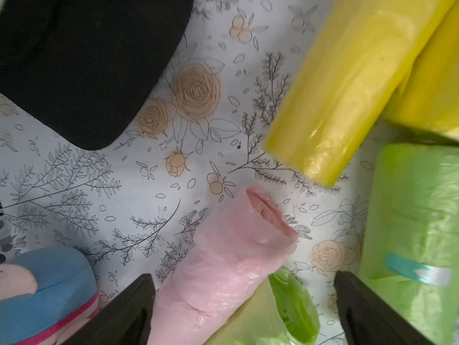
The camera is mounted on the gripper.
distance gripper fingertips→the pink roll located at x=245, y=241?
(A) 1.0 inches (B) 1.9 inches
(A) 1.0 inches
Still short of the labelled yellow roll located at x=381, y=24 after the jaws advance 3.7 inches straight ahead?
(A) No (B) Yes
(A) No
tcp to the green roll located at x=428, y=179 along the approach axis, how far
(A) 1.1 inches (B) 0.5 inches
(A) 1.1 inches
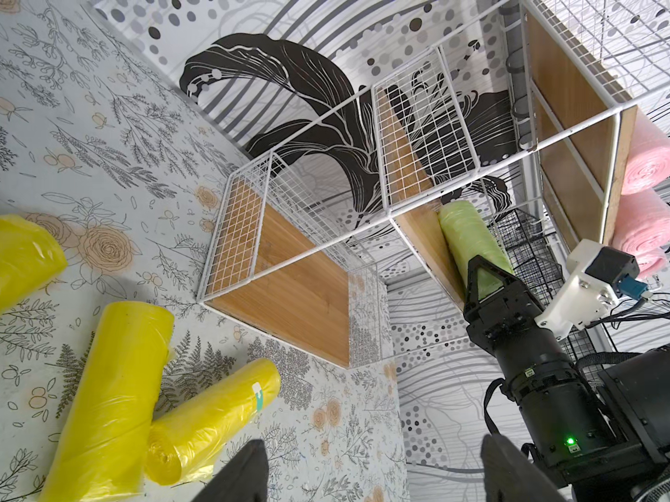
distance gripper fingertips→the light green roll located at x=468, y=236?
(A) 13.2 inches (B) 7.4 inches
(A) 13.2 inches
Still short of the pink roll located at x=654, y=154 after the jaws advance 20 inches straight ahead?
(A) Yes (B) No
(B) No
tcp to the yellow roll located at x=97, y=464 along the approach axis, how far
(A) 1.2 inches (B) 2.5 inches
(B) 2.5 inches
